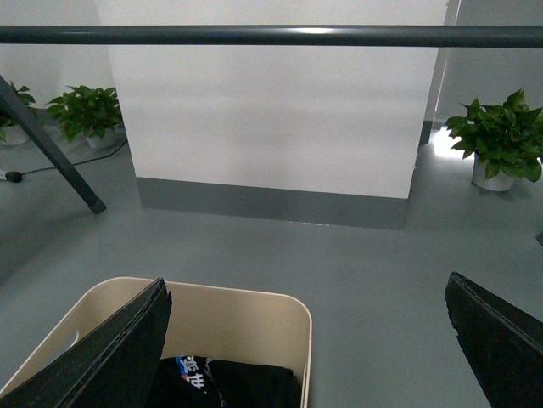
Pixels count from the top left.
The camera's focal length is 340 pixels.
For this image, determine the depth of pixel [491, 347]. Looks like 3.2 in.
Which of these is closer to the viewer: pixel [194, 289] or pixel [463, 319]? That's pixel [463, 319].
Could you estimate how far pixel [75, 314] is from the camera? I'd estimate 19.6 in.
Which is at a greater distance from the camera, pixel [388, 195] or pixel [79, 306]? It's pixel [388, 195].
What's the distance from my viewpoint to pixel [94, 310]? Roughly 21.0 in.
